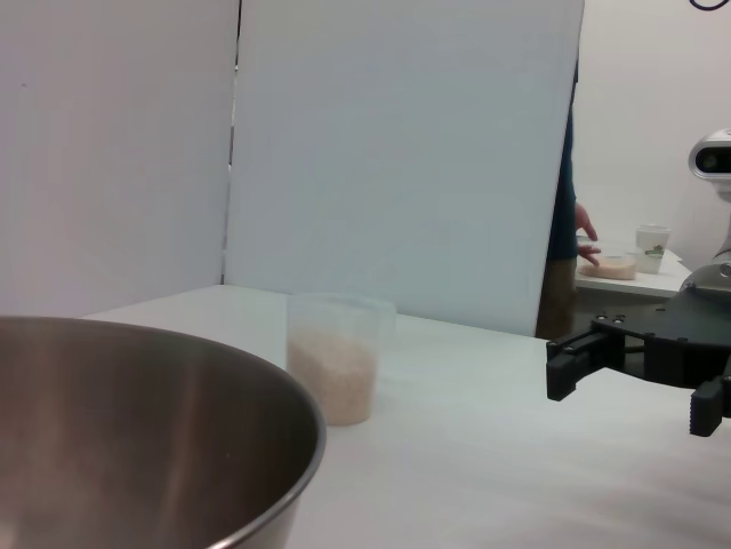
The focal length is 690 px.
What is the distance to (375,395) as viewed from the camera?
1.723ft

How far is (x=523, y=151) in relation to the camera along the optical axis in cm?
75.0

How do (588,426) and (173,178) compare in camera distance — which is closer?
(588,426)

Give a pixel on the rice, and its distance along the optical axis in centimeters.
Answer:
[332, 373], 45.0 centimeters

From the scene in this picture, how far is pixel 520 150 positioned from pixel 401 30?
0.189 metres

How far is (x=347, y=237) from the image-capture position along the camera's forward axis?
828 millimetres

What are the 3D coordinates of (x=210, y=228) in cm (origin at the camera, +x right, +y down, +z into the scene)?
(-17.9, -6.0, 84.6)

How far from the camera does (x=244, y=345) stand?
621 millimetres

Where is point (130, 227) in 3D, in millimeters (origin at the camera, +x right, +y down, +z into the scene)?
(-230, -51, 710)

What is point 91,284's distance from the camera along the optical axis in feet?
2.202

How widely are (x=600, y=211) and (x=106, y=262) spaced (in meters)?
1.772

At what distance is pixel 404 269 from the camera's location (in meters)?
0.809

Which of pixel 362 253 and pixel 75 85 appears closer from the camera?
pixel 75 85

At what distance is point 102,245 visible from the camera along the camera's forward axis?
67.6cm

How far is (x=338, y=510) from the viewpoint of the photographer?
348mm

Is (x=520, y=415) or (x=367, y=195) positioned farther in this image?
(x=367, y=195)

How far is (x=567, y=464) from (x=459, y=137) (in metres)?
0.433

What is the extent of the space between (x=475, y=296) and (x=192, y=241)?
0.334 meters
